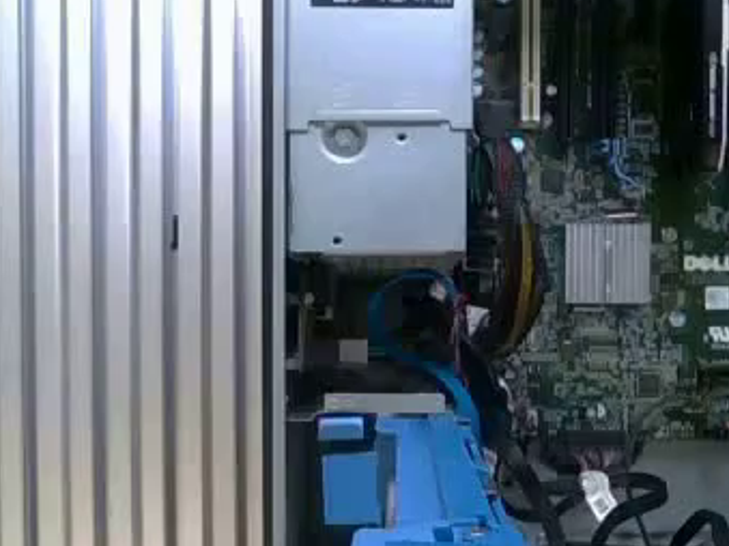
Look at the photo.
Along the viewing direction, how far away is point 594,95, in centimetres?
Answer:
44.7 centimetres.
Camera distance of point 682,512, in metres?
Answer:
0.444 metres.
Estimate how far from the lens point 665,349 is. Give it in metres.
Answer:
0.439 metres.
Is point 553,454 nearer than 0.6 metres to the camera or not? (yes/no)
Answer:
Yes.
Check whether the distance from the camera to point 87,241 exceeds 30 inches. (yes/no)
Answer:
No.
